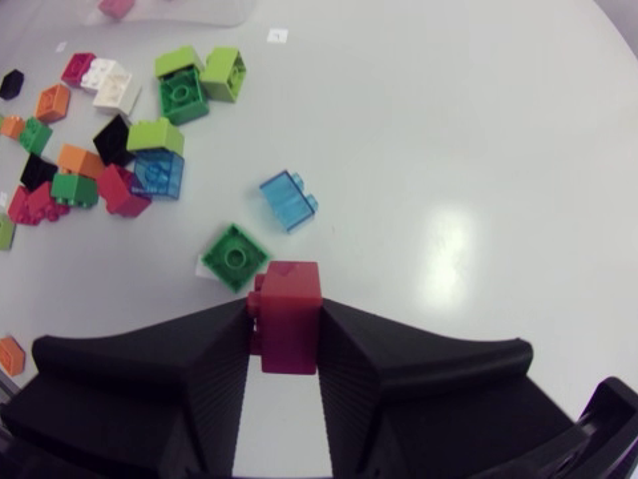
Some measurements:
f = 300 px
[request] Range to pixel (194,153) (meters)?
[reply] 0.20 meters
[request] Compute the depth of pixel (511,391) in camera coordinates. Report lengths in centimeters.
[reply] 4 centimeters
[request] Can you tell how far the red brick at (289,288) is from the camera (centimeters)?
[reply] 9 centimeters
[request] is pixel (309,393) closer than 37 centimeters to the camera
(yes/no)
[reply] Yes
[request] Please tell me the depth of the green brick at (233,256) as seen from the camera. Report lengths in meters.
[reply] 0.18 meters
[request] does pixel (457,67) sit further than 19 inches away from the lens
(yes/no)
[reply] No
